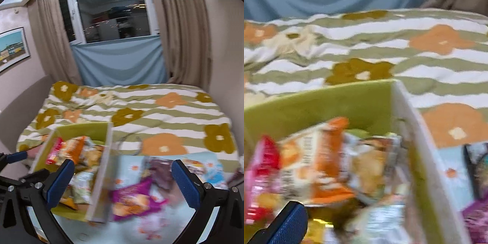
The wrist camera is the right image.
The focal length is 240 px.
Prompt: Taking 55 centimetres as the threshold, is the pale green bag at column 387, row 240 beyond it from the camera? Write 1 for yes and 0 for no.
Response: 0

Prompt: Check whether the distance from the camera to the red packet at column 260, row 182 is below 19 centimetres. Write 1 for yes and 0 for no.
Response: 0

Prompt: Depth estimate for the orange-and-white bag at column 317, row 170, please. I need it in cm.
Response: That's 25.6 centimetres.

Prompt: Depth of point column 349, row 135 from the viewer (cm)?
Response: It's about 34.9 centimetres away.

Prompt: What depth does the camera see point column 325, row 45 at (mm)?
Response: It's about 1015 millimetres away.

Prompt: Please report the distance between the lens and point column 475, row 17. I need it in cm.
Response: Somewhere near 121.7 centimetres.

